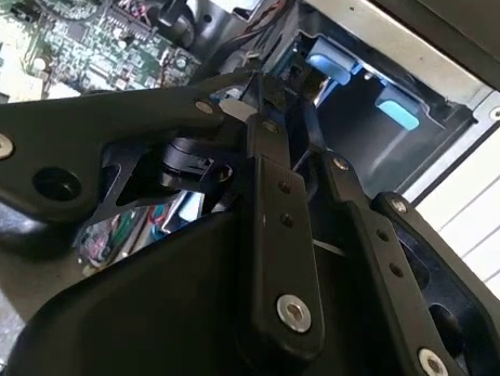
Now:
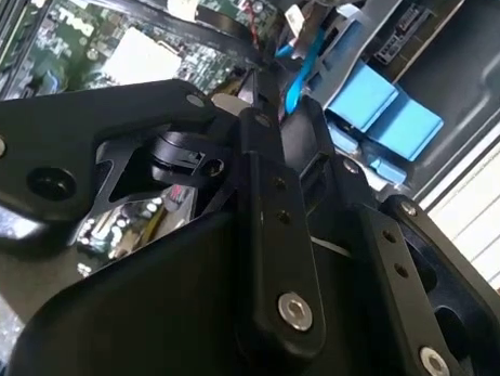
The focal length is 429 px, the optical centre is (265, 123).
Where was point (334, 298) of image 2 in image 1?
on the gripper
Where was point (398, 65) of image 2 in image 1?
hidden
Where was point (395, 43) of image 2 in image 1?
hidden
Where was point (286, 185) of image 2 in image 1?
on the gripper
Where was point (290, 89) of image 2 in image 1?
hidden
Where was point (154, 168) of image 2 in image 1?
on the gripper
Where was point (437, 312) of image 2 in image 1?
on the gripper
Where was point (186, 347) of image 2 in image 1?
on the gripper
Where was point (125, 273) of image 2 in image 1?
on the gripper
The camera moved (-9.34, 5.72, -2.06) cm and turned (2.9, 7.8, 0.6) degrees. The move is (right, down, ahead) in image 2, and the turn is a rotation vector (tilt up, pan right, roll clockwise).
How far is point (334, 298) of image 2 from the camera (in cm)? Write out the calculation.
Same point in image 1: it moves with the camera, so can't triangulate
Depth ~ 7.9 cm
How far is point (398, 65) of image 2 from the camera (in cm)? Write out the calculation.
Same point in image 1: hidden, so can't triangulate
Depth ~ 19.9 cm
